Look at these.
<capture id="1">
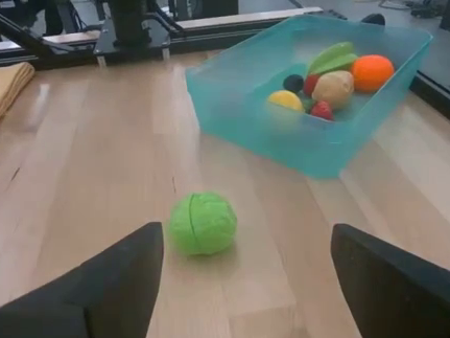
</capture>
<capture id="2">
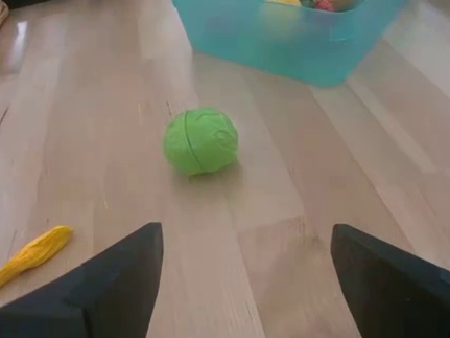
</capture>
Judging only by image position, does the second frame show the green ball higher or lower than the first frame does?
higher

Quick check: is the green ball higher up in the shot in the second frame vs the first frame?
yes

